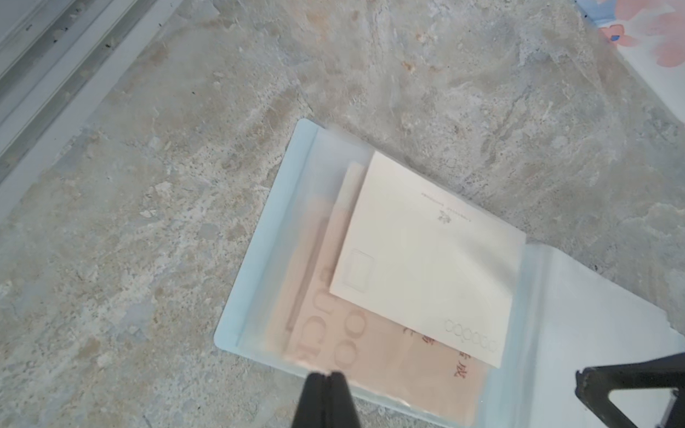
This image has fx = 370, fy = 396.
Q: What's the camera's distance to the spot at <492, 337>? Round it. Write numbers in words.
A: Twenty-eight centimetres.
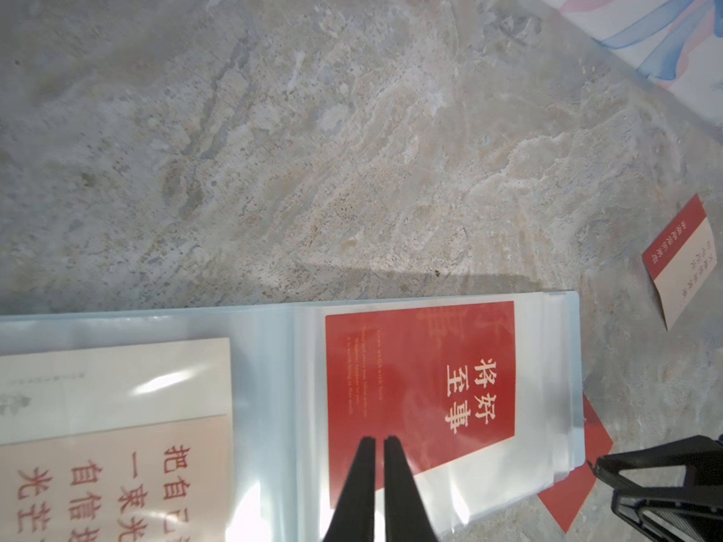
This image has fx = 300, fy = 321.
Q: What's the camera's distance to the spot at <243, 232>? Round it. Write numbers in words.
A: Seventeen centimetres.
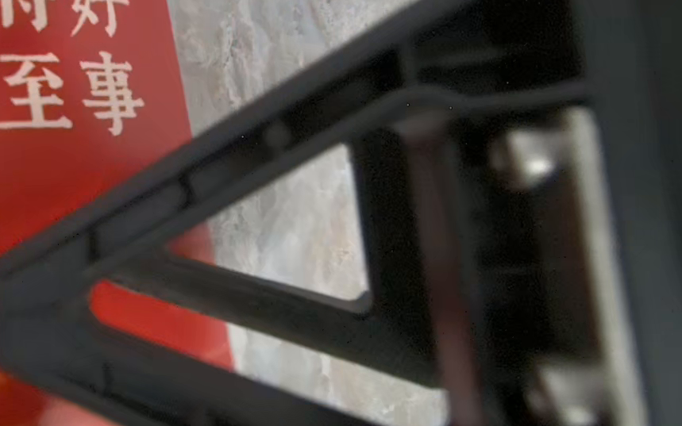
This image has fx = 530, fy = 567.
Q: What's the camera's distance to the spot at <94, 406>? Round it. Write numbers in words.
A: Seven centimetres.
